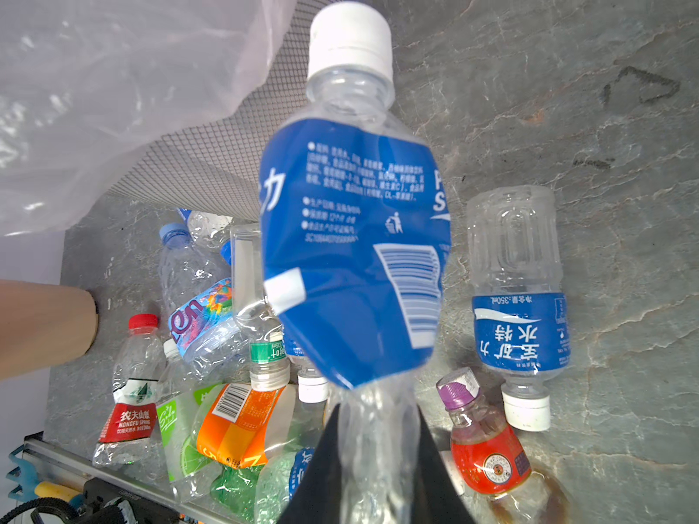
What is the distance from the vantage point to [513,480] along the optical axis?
0.197m

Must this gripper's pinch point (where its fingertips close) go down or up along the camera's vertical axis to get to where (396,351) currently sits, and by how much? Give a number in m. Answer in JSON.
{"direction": "up", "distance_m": 0.026}

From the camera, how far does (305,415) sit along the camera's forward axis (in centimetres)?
29.8

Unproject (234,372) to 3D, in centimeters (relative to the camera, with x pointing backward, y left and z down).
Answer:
(-35.1, 12.8, 11.7)

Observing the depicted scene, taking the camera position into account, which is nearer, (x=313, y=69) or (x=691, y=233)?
(x=313, y=69)

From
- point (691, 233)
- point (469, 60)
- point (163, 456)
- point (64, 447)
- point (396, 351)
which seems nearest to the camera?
point (396, 351)

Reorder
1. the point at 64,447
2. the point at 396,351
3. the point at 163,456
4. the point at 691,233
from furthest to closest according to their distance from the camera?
the point at 64,447, the point at 163,456, the point at 691,233, the point at 396,351

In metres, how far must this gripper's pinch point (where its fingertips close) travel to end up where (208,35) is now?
0.133

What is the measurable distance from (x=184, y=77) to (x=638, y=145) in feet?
1.008

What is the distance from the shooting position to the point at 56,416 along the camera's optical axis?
0.568m

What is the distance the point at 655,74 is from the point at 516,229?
17.3 cm

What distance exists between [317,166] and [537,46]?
298mm

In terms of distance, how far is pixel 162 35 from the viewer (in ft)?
0.323

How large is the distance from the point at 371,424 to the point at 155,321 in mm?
475

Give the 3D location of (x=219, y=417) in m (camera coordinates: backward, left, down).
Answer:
(-0.305, 0.125, 0.142)

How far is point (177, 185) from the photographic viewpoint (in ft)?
0.667

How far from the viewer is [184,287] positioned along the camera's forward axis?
14.59 inches

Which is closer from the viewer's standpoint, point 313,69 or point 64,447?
point 313,69

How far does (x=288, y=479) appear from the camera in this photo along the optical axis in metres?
0.241

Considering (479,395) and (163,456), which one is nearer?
(479,395)

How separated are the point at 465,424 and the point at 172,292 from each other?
344 millimetres

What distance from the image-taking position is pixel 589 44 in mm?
231

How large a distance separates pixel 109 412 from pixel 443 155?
60.3cm

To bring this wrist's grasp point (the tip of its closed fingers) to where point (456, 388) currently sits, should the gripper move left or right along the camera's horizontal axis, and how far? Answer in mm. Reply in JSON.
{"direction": "right", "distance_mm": 77}

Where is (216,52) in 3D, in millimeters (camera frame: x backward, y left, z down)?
(-108, 47, -70)

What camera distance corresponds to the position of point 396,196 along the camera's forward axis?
84 mm

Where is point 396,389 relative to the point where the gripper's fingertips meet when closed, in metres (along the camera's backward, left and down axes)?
(0.021, -0.005, -0.017)
